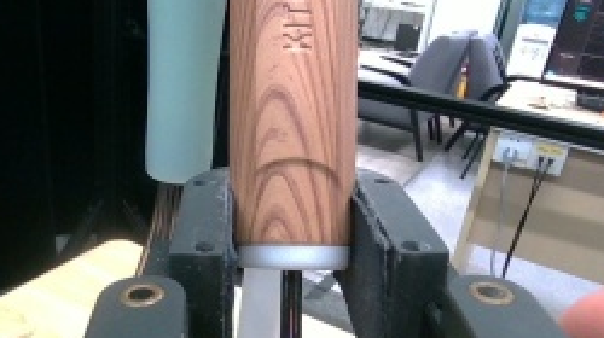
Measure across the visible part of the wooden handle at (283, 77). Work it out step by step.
True size ≈ 2.4 cm
Opposite edges: (230, 77), (356, 77)
Size in pixels = 356 − 230 = 126 px
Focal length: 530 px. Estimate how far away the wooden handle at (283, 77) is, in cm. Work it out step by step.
Depth = focal length × true size / size in pixels = 530 × 2.4 / 126 = 10.1 cm
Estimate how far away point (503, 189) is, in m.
1.465
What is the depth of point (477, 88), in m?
3.358
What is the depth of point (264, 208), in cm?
9.6
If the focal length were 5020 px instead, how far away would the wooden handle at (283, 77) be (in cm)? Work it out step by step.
Depth = focal length × true size / size in pixels = 5020 × 2.4 / 126 = 95.6 cm
